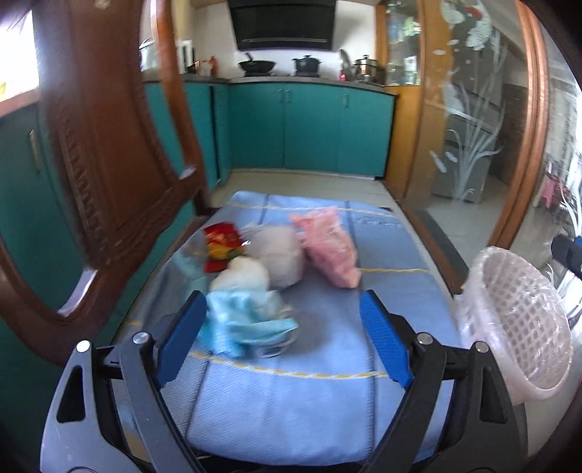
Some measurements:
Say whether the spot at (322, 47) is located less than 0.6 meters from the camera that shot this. No
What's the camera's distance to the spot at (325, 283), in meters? 0.284 meters
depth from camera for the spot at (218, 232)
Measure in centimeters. 33.4 centimeters
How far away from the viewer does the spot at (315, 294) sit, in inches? 10.6 inches
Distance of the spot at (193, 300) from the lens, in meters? 0.100 meters
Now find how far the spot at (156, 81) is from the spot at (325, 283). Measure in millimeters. 944 millimeters
